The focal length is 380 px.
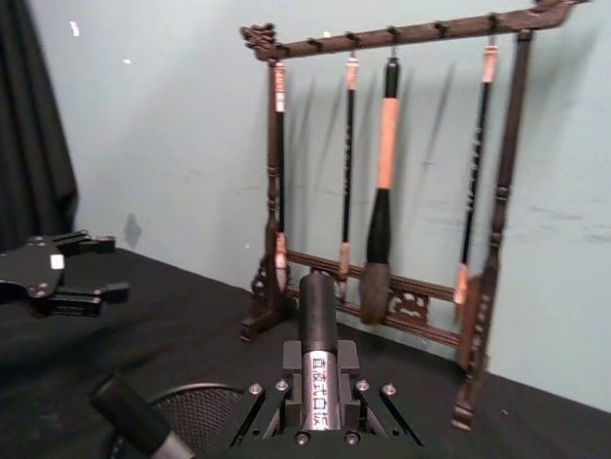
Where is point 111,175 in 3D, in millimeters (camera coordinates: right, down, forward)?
(-410, -113, 802)

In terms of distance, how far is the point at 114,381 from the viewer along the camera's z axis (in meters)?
0.195

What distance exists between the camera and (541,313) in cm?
36.9

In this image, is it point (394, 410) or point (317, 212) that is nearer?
point (394, 410)

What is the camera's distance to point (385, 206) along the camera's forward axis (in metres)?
0.362

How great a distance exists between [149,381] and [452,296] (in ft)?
1.024

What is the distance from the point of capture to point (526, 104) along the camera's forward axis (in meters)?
0.343

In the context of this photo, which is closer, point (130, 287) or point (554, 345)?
point (554, 345)

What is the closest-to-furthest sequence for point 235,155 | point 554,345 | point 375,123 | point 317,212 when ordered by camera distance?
point 554,345 < point 375,123 < point 317,212 < point 235,155

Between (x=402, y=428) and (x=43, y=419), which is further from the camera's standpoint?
(x=43, y=419)

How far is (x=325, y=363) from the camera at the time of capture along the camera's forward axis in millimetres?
148

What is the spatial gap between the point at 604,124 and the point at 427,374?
11.05 inches

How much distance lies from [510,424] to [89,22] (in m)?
0.914

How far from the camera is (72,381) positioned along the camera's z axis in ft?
1.264

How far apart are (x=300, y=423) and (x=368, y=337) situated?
1.163ft

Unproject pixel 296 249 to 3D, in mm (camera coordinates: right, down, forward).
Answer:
(-13, 29, 537)

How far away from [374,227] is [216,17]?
1.297ft

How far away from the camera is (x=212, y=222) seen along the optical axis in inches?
25.01

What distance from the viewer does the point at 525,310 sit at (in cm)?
37.6

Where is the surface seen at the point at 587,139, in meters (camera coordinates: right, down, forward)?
(0.237, -0.075, 0.323)

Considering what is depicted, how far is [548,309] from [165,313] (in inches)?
18.19

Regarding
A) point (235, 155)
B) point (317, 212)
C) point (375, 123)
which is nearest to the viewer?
point (375, 123)

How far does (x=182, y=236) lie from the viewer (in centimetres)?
69.3
